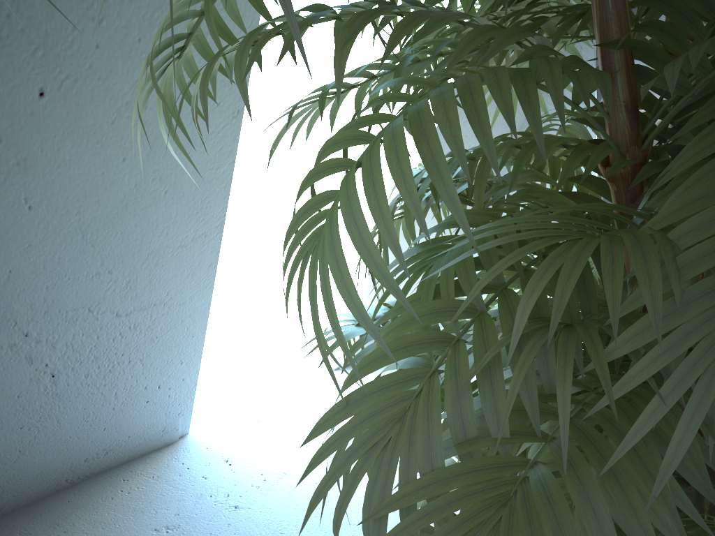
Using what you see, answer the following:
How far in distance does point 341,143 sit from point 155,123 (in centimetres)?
93

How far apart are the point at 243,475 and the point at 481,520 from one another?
6.11 feet

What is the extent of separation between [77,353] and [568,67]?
1.52 m

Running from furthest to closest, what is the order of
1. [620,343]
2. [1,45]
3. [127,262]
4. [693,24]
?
[127,262] > [1,45] > [693,24] > [620,343]

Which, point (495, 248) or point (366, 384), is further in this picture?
point (495, 248)

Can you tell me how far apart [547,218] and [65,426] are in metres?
1.81

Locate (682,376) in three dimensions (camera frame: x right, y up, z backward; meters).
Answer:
(0.16, -0.05, -0.31)

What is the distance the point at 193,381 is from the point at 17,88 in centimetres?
125

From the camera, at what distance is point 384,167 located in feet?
6.77

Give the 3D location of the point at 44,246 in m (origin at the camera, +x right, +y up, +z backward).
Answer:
(-0.66, 0.04, -1.30)

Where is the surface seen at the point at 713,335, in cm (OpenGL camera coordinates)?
(18, -3, -32)

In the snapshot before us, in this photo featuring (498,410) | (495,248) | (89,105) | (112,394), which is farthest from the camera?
(112,394)

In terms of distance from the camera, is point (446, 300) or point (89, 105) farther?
point (89, 105)

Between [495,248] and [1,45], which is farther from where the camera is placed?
[1,45]

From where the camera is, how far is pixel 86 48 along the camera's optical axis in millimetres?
1048

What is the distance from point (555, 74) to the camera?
1.25ft

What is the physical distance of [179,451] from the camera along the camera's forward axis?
87.9 inches

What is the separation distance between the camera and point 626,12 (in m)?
0.48

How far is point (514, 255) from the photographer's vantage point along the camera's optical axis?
13.9 inches

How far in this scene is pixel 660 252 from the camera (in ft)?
1.17

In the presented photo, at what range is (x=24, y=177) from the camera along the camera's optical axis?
45.5 inches

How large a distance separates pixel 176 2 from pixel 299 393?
2.18 metres

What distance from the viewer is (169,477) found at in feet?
6.84
